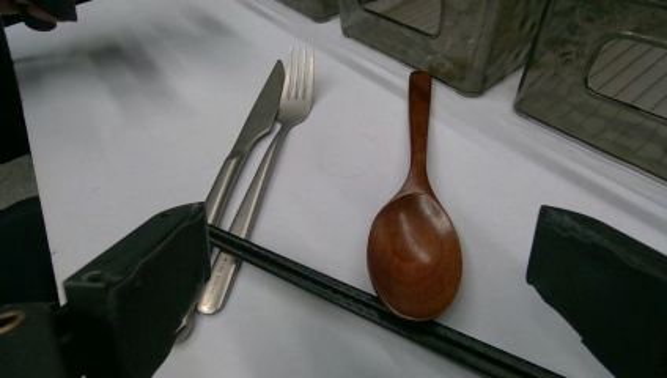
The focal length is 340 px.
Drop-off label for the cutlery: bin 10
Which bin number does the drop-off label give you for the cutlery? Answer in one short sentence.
The label says the cutlery goes in bin 10.
Tell me the distance from the viewpoint to pixel (40,177). Use inches. Round it.
9
Distance of the black chopstick @ (354,300) relative to pixel (464,125) (inches)? Round it.
5
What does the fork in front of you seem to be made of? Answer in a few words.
Shiny metal
Checking: how far is pixel (280,70) from pixel (417,344) (inches)? Round it.
9
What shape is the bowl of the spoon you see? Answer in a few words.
A rounded oval
What's the z-distance of the black chopstick @ (354,300) from the camera (inches)? Round it.
6
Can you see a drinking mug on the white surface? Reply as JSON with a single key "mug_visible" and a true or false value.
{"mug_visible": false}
